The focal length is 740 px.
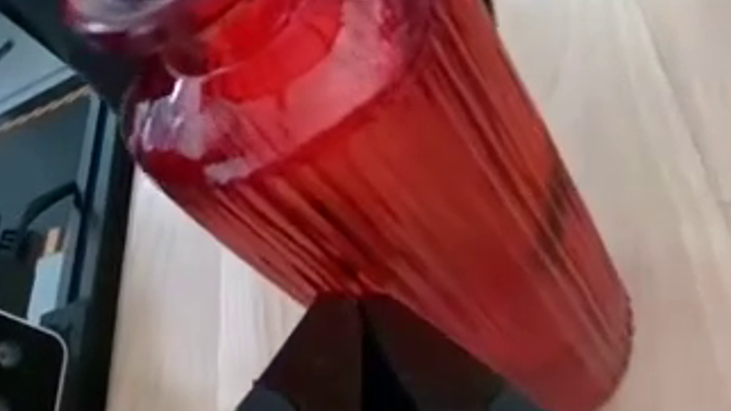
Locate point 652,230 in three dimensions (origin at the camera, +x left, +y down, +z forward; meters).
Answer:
(-0.069, 0.006, 0.188)

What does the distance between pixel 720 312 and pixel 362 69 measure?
12.1 cm

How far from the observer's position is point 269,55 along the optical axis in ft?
0.294

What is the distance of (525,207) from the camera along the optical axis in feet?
0.385

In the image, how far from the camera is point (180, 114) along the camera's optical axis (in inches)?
3.73

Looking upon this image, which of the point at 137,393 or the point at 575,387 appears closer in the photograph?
the point at 575,387

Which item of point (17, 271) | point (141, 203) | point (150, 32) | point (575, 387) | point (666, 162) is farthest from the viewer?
point (141, 203)

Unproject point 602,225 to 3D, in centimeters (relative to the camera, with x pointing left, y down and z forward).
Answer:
(-6.0, 0.5, 19.5)

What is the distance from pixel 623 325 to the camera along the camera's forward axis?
0.552 feet

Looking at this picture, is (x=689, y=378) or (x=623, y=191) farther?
(x=623, y=191)

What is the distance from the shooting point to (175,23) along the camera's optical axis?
85 mm

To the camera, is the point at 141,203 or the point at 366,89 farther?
the point at 141,203

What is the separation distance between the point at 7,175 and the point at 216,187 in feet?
6.953

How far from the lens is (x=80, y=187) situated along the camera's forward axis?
0.959ft

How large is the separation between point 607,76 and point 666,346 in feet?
0.261

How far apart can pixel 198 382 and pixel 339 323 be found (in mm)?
159

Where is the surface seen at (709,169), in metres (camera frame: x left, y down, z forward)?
(-0.083, -0.009, 0.189)

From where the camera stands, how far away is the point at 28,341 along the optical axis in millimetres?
238

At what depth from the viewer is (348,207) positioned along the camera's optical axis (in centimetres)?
9.7

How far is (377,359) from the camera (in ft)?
0.278

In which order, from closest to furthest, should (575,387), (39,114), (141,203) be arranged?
(575,387), (141,203), (39,114)

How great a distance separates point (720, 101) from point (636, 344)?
67mm

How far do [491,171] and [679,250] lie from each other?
0.313 ft
